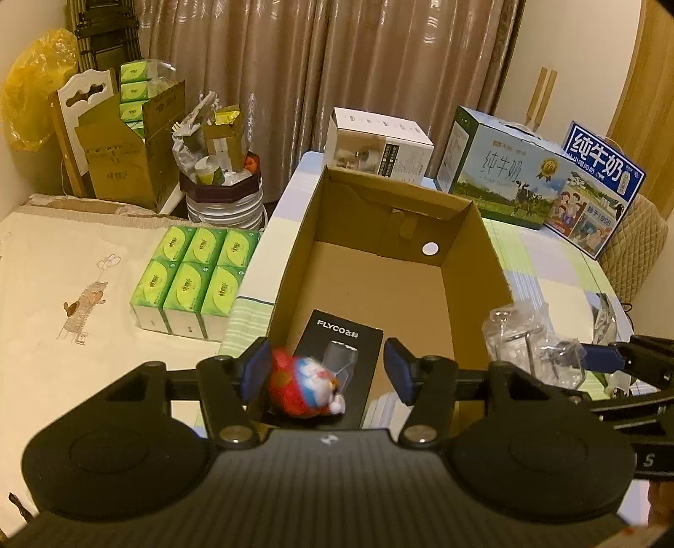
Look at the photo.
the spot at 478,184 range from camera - 22.3 in.
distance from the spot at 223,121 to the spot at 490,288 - 36.6 in.
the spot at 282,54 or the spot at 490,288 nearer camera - The spot at 490,288.
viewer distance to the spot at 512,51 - 38.9 in.
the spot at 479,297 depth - 13.1 in.
